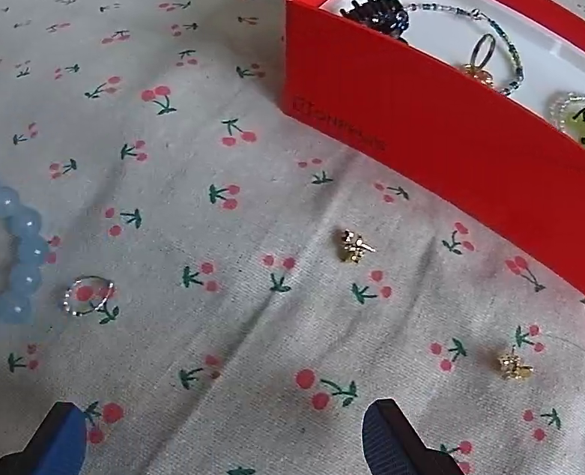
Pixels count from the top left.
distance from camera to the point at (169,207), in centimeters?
15.3 centimeters
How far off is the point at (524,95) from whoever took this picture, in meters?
0.157 meters
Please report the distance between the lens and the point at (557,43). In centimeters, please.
16.8 centimeters
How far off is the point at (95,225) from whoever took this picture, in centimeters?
14.9 centimeters
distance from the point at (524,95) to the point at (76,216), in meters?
0.173 meters
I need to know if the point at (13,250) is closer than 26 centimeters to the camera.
yes
